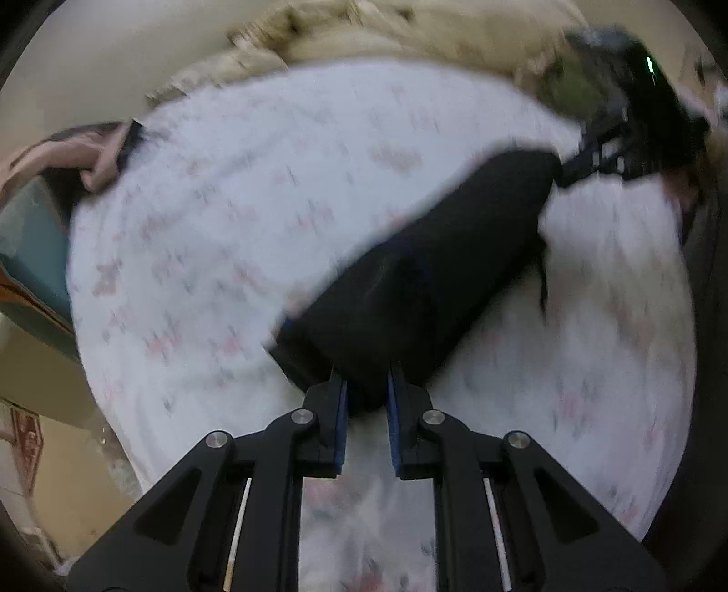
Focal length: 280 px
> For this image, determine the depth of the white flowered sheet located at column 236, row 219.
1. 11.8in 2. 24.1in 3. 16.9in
1
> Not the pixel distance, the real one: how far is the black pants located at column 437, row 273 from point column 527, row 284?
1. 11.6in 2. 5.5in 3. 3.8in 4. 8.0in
2
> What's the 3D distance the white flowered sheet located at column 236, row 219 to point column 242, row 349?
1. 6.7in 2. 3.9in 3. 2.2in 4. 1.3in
1
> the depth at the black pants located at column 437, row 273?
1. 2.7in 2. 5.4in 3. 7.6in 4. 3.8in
2
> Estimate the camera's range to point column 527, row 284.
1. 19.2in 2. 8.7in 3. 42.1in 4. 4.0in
2
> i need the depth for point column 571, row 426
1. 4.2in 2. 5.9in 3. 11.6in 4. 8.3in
2
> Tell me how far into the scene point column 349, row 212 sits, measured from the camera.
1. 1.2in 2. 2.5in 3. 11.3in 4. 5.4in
3
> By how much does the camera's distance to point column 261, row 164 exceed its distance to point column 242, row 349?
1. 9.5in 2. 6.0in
2
